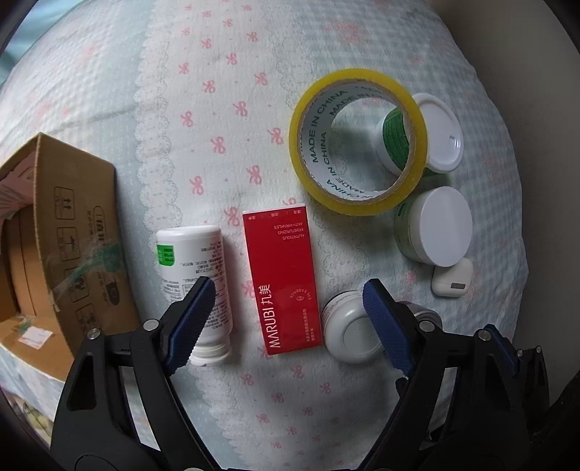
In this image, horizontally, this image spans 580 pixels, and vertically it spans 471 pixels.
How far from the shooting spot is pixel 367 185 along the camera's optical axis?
0.607 ft

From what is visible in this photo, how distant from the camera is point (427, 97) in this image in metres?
0.136

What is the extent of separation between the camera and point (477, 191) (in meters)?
0.198

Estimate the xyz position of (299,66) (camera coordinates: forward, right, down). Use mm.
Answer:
(177, 9, -149)

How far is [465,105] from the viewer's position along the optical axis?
198mm

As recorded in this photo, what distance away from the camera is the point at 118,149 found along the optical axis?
0.520ft

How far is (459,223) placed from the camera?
15.4 cm

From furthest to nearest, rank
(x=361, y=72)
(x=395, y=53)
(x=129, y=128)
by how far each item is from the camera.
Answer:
(x=395, y=53), (x=129, y=128), (x=361, y=72)

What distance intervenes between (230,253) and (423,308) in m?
0.179

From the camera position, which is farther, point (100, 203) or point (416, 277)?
point (416, 277)

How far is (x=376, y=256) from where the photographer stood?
0.187 metres

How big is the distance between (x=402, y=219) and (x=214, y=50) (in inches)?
9.59

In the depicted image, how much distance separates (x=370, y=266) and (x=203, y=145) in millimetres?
178

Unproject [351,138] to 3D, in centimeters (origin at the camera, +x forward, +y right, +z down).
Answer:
(18.4, 5.5, -7.4)

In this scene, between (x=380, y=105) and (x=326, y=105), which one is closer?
(x=326, y=105)

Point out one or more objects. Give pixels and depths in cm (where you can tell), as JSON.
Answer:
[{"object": "yellow tape roll", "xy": [357, 140], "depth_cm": 18.5}, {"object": "small white jar", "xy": [350, 335], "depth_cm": 14.1}, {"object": "cardboard box", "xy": [65, 261]}, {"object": "bed", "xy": [218, 91], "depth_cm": 16.9}, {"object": "red Marubi box", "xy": [281, 279], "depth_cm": 14.1}]

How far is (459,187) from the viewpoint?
19.5cm

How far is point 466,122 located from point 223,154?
290 millimetres
